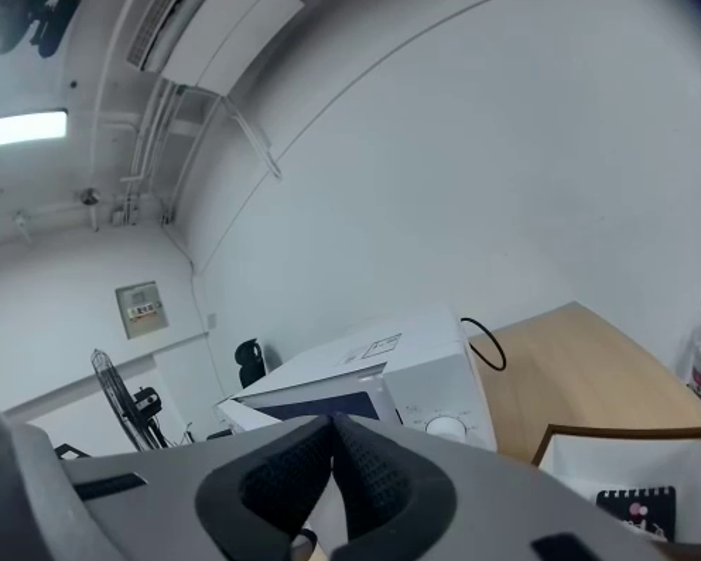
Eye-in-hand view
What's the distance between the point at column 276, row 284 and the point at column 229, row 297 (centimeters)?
about 76.2 cm
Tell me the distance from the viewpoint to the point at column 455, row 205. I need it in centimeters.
about 93.3 cm
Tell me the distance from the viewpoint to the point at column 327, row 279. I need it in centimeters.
about 134.2 cm
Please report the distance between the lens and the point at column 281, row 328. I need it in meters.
about 1.630 m
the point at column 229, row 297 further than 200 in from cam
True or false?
false
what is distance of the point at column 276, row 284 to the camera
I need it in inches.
about 62.4 in
